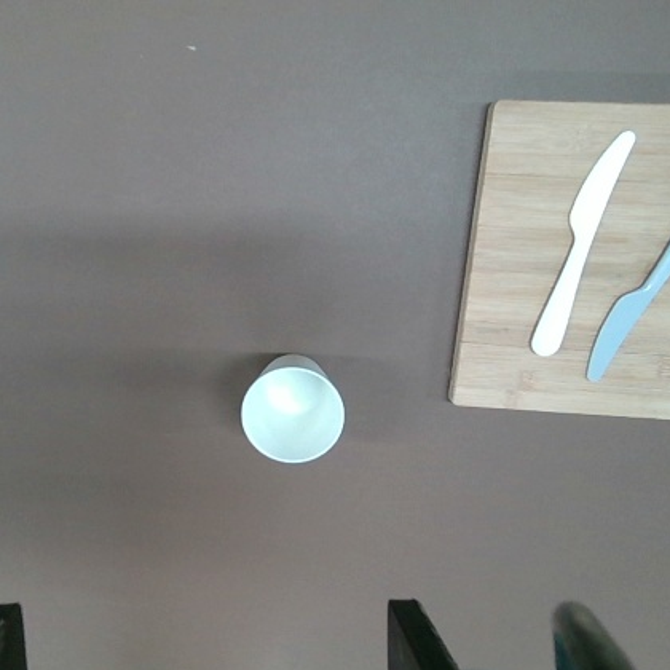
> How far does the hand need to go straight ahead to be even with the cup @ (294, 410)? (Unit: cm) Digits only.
35.5
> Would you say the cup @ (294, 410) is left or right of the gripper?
right
